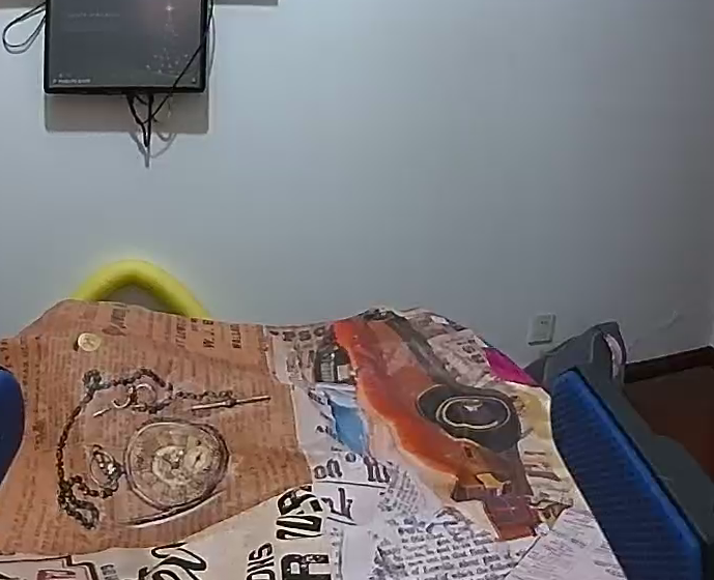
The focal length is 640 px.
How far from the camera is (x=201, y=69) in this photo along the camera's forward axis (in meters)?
1.409

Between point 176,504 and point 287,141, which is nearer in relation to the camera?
point 176,504

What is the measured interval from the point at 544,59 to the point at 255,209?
936 millimetres

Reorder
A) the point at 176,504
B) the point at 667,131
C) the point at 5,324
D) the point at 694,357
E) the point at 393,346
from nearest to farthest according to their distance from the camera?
the point at 176,504
the point at 393,346
the point at 5,324
the point at 667,131
the point at 694,357

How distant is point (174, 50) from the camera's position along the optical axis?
137.4cm

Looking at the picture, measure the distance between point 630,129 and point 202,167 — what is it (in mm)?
1324

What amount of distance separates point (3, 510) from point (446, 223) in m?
1.388

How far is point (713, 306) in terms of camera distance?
2.224m

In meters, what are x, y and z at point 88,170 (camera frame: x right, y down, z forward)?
(-0.667, -0.287, 1.468)

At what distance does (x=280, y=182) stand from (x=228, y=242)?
0.206m

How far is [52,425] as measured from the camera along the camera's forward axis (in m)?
0.726

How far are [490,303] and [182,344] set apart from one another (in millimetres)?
1169

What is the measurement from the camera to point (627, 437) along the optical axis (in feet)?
0.323

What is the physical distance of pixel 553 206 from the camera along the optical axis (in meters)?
1.862

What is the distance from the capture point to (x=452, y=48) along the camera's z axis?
1.628m

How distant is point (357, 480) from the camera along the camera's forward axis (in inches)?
26.32

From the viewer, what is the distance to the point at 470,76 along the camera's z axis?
1665 mm

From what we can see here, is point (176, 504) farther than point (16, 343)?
No

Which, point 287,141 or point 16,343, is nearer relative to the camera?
point 16,343

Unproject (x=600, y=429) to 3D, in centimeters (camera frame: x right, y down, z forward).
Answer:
(4.2, 2.5, 10.4)

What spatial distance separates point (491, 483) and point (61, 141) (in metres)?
1.259

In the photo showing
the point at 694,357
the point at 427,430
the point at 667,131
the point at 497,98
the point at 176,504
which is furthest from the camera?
the point at 694,357

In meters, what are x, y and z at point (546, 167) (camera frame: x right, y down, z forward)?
(0.569, -0.349, 1.815)
